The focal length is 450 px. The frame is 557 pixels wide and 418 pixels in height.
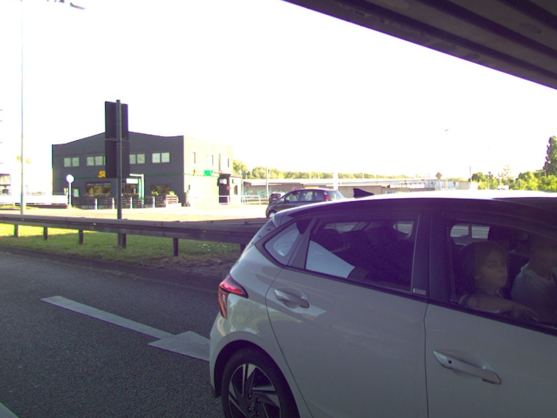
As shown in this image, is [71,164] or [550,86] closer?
[550,86]

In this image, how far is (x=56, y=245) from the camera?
12122 millimetres

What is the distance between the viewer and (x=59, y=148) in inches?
2172

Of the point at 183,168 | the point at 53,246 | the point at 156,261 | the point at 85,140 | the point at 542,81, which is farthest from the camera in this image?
the point at 85,140

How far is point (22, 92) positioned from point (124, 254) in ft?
46.3

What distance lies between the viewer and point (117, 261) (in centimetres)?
923

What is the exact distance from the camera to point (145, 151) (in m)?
50.5

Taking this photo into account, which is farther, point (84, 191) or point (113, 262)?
point (84, 191)

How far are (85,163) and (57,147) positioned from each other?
4.70 m

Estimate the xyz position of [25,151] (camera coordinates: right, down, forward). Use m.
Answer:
(-10.63, -2.41, 20.41)

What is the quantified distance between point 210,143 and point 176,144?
17.1 feet

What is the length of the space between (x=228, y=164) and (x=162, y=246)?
46588mm

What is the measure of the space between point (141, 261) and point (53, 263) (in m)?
2.58

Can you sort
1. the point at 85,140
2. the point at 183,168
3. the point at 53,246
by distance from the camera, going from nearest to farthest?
the point at 53,246 < the point at 183,168 < the point at 85,140

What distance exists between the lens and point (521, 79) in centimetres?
1364

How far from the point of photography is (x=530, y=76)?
527 inches

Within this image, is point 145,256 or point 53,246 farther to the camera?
point 53,246

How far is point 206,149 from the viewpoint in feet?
174

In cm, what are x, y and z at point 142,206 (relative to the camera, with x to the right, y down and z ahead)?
(-1338, -40, 4700)

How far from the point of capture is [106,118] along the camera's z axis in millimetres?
11349

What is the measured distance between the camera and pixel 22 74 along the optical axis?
20.3 m

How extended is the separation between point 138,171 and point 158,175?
289cm

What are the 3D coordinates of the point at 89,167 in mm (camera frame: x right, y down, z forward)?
(-21281, -4688, 54105)
